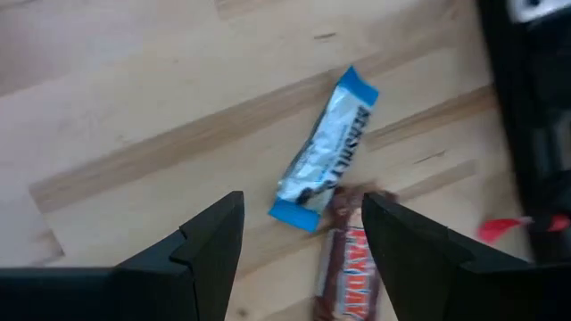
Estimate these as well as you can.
Q1. How far away from the viewer does the spot at pixel <273, 212> sit? Reply in plain English.
A1. The camera is 16.5 cm from the spot at pixel <273, 212>.

Q2. the depth at the spot at pixel <88, 235>? Reply in plain English.
A2. 16.3 cm.

Q3. How far into the scene is the spot at pixel <231, 32>, counting from the camera? Reply in plain English.
A3. Approximately 15.7 cm.

Q4. I want to know how far the spot at pixel <437, 61> is from the camera. Reply in plain English.
A4. Looks like 17.8 cm.

Q5. How far does the spot at pixel <199, 190> lie from the point of view of this shot? Reply in plain English.
A5. Maybe 16.8 cm.

Q6. Distance, the spot at pixel <437, 61> to the spot at pixel <28, 203>? Reply in plain English.
A6. Approximately 24.9 cm.

